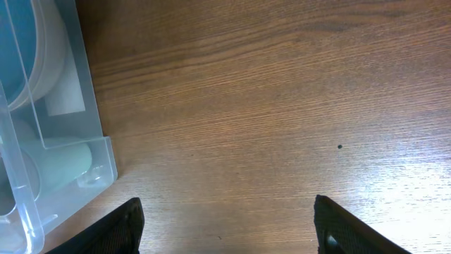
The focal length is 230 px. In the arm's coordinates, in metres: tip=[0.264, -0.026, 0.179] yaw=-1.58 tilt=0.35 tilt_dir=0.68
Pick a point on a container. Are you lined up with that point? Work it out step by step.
Container: at (58, 170)
Going straight down, the gripper lands at: (259, 131)
Error right in the picture ≈ -0.224 m
Error up in the picture ≈ -0.044 m
Picture right, in the arm's axes = (cos(yaw), sin(yaw)) = (cos(-1.58), sin(-1.58)) = (-0.009, -1.000)
Picture up, in the arm's axes = (-sin(yaw), cos(yaw)) = (1.000, -0.009)
Move = error right · picture right + error up · picture up = -0.224 · (-0.009, -1.000) + (-0.044) · (1.000, -0.009) = (-0.042, 0.224) m
Goal = tip + move = (0.264, -0.026) + (-0.042, 0.224) = (0.222, 0.198) m
Distance to move = √((-0.042)² + 0.224²) = 0.228 m
Lined up (within 0.02 m)? 0.228 ≥ 0.02, so no
